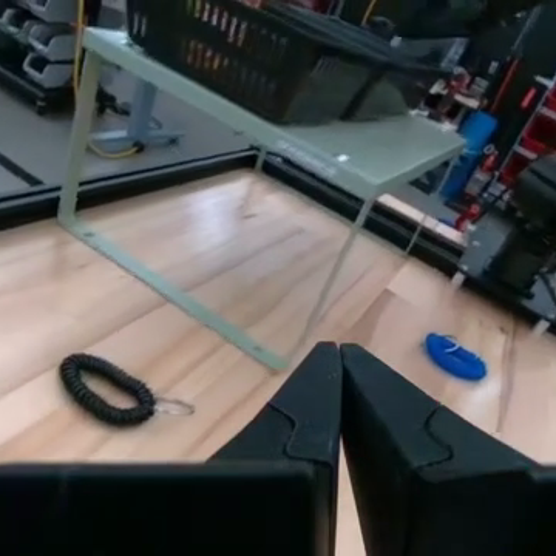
* **length estimate for the black coil seen at (79, 363):** 2 inches
* **range to the black coil seen at (79, 363):** 11 inches
